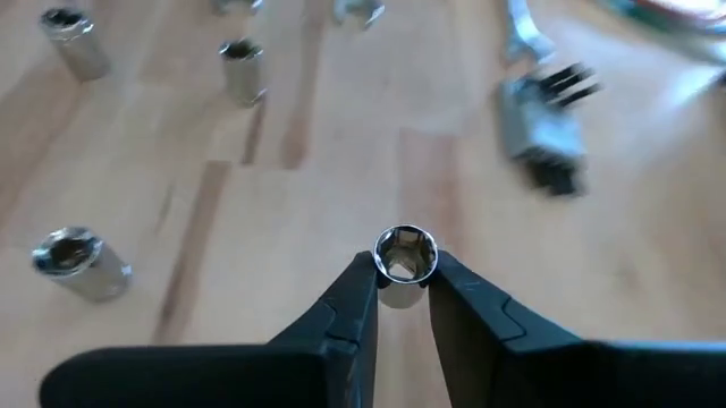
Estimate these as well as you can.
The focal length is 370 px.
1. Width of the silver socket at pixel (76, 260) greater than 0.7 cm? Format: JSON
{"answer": true}
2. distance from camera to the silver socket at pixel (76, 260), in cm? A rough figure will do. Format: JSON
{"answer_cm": 11}
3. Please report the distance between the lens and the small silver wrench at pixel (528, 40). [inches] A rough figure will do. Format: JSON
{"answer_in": 10}
